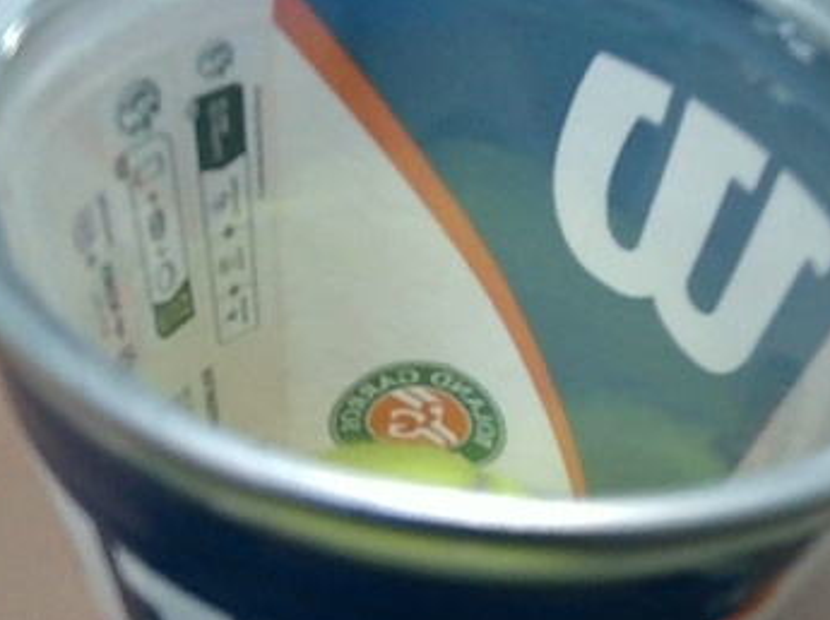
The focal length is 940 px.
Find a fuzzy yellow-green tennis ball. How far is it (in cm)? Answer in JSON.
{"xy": [455, 467], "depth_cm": 19.7}
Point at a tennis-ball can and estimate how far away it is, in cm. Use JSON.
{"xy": [328, 140], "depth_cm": 15.1}
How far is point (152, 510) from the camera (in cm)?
7.3
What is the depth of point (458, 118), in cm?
15.3
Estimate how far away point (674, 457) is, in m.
0.168
